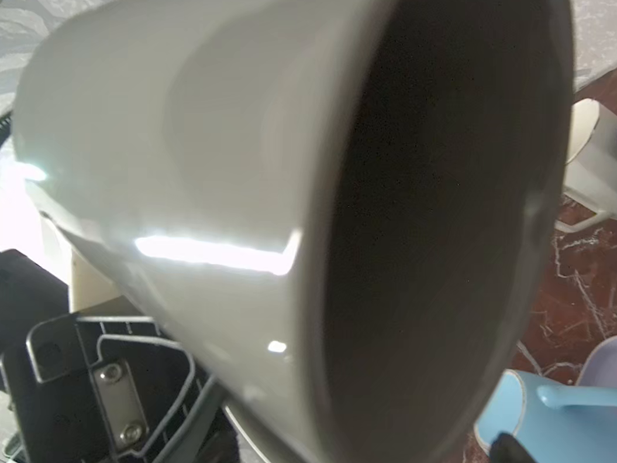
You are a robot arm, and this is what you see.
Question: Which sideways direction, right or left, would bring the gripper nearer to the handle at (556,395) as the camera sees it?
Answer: right

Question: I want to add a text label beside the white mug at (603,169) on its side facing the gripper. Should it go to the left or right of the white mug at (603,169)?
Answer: left

